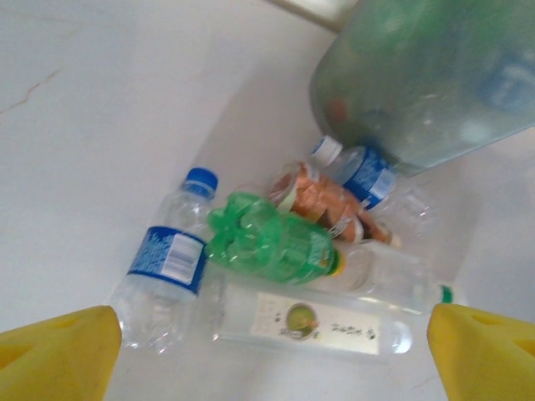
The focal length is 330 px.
On screen, must the green bottle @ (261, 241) move down or up to reach the blue cap @ (197, 175)?
A. down
B. up
B.

Is the blue cap @ (197, 175) too wide to go between the gripper's fingers at their full opening of 60 mm?
A. No
B. Yes
A.

